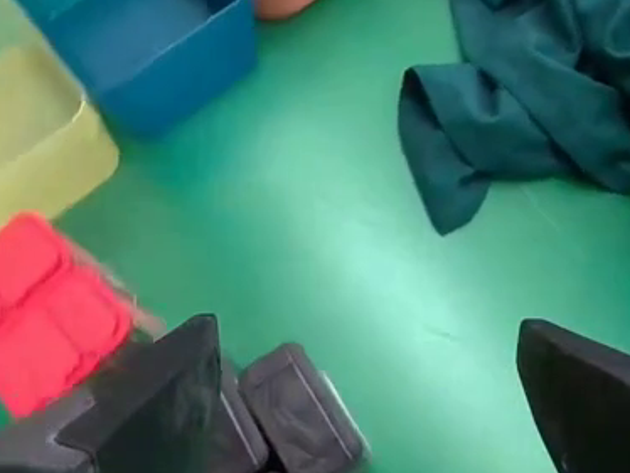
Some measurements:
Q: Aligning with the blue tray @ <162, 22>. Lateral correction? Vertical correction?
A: left 13.7cm, up 7.0cm
